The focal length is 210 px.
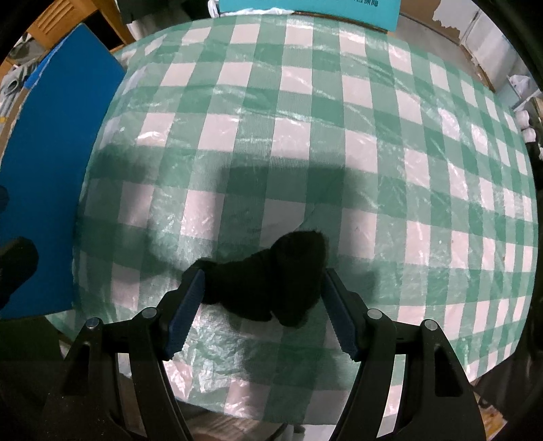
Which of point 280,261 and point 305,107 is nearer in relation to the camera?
point 280,261

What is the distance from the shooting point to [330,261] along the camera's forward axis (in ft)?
0.461

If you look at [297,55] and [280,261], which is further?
[297,55]

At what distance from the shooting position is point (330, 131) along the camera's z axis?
154 millimetres

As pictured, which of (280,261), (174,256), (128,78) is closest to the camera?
(280,261)

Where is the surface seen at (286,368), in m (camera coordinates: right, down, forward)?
(0.017, 0.105, 0.120)

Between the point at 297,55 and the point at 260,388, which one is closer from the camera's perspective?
the point at 260,388

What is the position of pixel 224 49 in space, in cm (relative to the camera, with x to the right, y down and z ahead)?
(-4.1, -18.0, 16.4)

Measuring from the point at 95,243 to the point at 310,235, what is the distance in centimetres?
17.8

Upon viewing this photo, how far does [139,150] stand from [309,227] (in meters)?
0.153

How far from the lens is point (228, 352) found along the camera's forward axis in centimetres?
12.6

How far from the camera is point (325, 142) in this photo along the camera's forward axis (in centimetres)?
15.3

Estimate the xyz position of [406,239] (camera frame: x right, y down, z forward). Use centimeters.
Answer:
(11.4, 1.6, 13.8)

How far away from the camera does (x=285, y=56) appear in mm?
161

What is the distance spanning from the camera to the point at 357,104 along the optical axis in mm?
154

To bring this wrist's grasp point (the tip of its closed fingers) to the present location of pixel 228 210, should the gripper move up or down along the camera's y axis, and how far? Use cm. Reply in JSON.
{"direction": "up", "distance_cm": 4.3}

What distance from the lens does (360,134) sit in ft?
0.500

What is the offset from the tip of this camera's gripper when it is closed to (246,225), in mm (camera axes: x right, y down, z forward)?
(-12, -32, 19)

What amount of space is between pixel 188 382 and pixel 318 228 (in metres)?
0.156

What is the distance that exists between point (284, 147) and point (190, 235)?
0.318ft

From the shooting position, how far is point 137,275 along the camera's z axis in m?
0.139

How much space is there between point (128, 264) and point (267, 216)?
4.65 inches

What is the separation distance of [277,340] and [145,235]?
12.5 cm

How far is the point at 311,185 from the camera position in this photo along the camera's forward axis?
0.492 feet

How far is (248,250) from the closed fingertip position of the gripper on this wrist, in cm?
2.5

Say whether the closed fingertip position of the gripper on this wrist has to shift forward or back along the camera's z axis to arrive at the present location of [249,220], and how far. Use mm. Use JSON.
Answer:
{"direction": "forward", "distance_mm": 19}

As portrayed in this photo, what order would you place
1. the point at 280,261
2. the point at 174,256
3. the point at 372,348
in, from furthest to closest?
the point at 174,256 → the point at 280,261 → the point at 372,348
